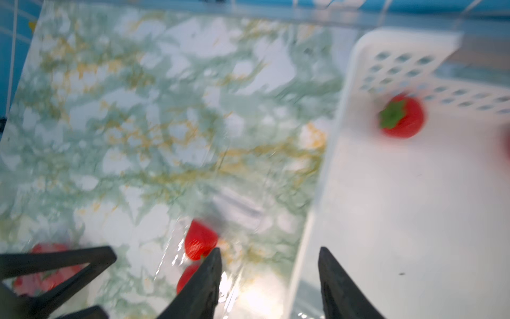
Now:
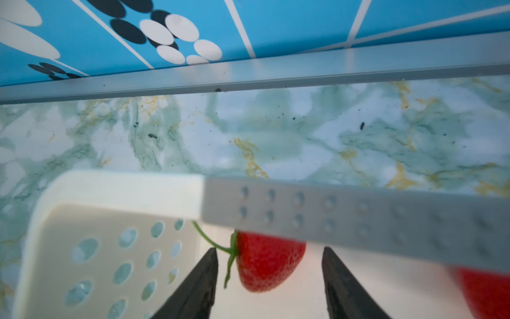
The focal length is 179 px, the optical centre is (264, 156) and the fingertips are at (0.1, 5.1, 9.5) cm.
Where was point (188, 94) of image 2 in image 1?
[339, 28]
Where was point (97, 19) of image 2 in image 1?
out of view
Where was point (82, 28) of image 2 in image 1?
out of view
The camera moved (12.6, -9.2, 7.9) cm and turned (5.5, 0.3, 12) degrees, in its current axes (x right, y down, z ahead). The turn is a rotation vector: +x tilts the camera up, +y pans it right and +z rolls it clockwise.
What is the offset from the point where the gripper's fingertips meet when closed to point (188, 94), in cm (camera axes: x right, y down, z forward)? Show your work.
Same point in image 1: (339, 28)
Lens distortion: small
With the camera's turn undone = (339, 28) rotated by (-5.5, -0.3, -12) degrees = (309, 41)
Parallax in x = 309 - 188 = 121 px
Pixels from centre = 309 - 264 = 45 px
Depth = (focal length * move right - pixels from centre * move ahead) / parallax = (179 * 12.6 - 45 * 7.9) / 121 = (2255.4 - 355.5) / 121 = 1899.9 / 121 = 15.7 cm
Right of the camera ≈ -6.7 cm
Down from the camera ≈ -5.1 cm
Offset = (right, down, depth) - fingertips = (-6.7, -5.1, 15.7) - (0.1, 5.1, 9.5) = (-6.8, -10.2, 6.2) cm
If I closed now, would that point be between the fingertips? no
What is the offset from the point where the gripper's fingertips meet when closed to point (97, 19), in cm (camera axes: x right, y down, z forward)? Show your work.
Same point in image 1: out of view, so can't triangulate
Depth ≈ 15.0 cm
Right of the camera ≈ -14.1 cm
Down from the camera ≈ -10.7 cm
Offset = (right, down, depth) - fingertips = (-14.1, -10.7, 15.0) - (0.1, 5.1, 9.5) = (-14.2, -15.8, 5.5) cm
If I closed now, would that point be between the fingertips? no
